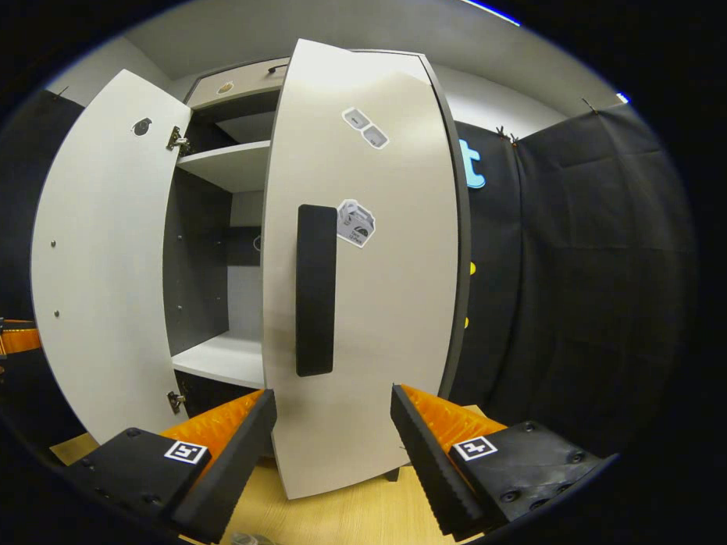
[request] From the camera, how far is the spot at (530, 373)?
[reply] About 86.1cm.
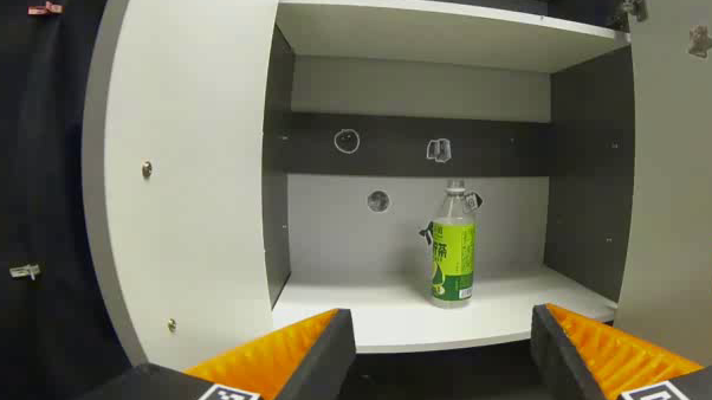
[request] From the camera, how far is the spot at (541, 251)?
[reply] About 69.8cm.
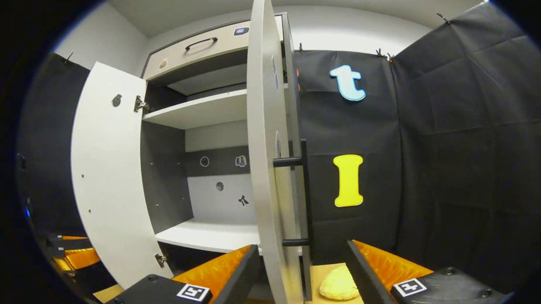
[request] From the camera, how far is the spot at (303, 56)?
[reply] About 101.7cm.
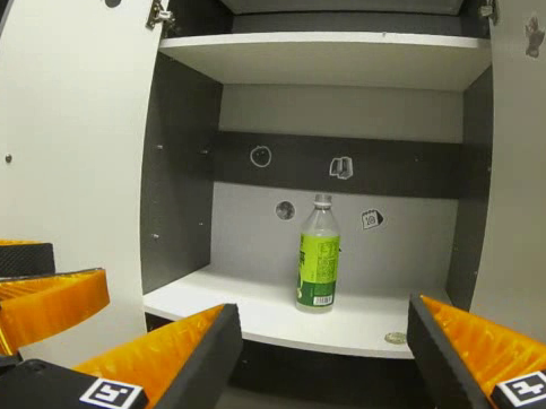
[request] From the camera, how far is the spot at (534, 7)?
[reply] About 20.7cm.
